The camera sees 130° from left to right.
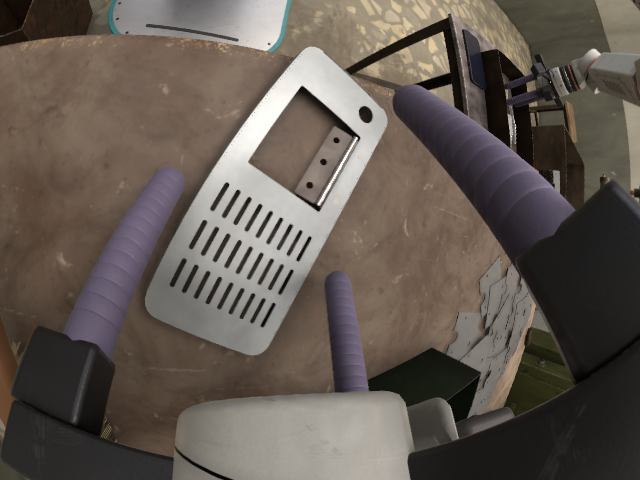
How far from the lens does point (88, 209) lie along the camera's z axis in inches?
4.63

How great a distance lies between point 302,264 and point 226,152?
83 millimetres

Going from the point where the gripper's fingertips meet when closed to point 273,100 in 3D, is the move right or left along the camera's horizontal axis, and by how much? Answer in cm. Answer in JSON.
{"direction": "left", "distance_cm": 2.0}

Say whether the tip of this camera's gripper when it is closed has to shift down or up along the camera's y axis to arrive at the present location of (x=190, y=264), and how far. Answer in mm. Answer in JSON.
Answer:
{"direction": "down", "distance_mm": 37}

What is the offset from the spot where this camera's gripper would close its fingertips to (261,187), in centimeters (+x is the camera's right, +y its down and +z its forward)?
(-2.5, -0.6, 2.0)

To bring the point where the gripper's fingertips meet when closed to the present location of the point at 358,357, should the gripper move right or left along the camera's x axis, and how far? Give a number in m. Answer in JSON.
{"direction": "right", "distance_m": 0.028}

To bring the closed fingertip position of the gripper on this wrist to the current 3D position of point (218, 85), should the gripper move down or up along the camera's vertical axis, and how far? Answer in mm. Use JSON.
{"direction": "up", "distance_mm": 69}

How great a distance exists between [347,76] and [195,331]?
195 mm

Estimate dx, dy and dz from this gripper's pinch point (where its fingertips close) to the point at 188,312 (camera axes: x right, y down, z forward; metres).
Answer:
(-0.067, 0.065, 0.007)

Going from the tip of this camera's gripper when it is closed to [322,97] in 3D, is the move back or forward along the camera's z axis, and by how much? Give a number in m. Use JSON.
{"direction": "forward", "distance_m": 0.031}

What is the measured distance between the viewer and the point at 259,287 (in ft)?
0.545

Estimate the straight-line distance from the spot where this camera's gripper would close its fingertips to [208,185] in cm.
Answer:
5.3

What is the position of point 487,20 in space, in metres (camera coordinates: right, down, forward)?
(1.501, -1.967, 1.662)

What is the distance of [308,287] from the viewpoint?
7.68 inches

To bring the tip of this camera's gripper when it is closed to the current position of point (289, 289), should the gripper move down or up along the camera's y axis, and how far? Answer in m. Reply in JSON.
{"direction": "down", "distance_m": 0.055}

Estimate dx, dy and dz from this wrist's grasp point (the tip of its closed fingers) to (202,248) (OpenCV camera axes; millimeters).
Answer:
(-56, 29, 7)

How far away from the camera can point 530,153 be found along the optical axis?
593 mm

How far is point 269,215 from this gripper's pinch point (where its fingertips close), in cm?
4.3

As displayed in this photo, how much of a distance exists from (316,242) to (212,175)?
0.078 metres

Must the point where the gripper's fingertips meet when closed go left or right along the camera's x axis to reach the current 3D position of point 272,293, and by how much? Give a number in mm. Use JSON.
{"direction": "left", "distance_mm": 21}
